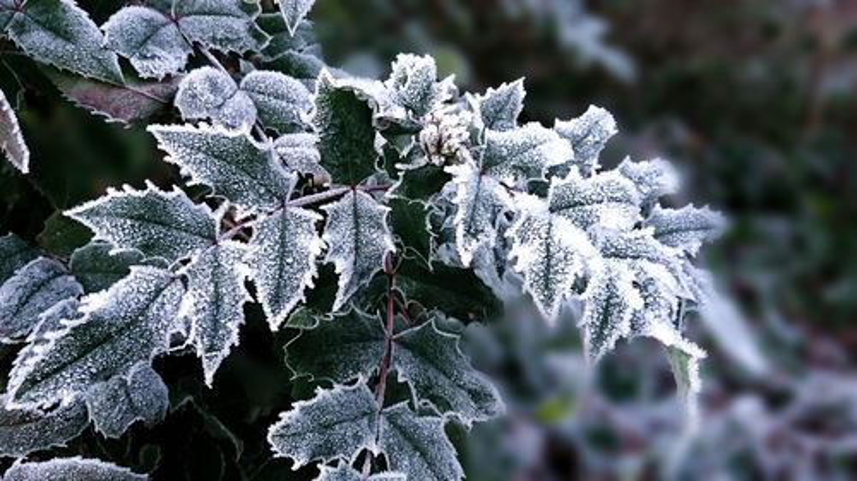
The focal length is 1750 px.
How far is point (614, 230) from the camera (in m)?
0.60
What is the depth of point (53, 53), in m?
0.64
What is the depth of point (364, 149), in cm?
61.0
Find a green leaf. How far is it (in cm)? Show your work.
Position in the image: (101, 339)
Edge pixels: (12, 403), (180, 283)
Span in pixels = √((180 - 12)² + (403 - 283)²) = 206 px
Actual span ≈ 6.8 cm
Distance from the camera = focal length · actual span / span in pixels = 1750 · 6.8 / 206 = 57.8 cm
